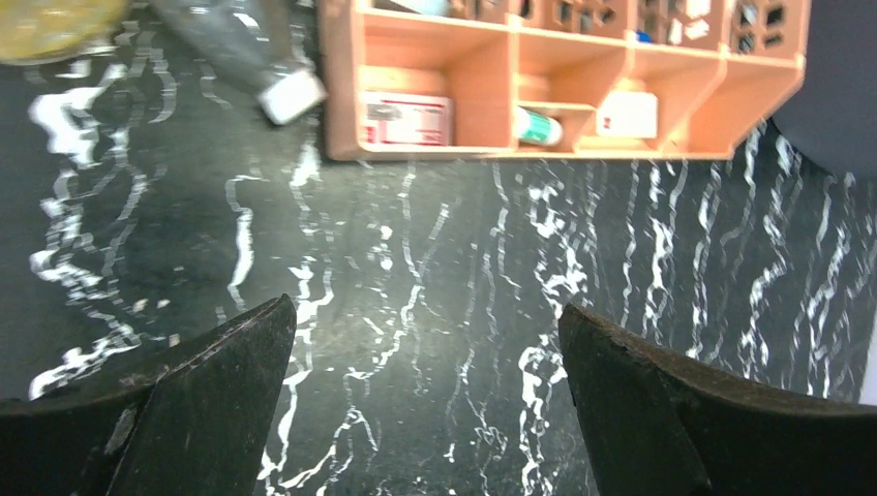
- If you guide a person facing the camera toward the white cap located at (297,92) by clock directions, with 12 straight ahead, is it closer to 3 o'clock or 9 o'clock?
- 3 o'clock
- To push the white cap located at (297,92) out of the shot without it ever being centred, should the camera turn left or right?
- right
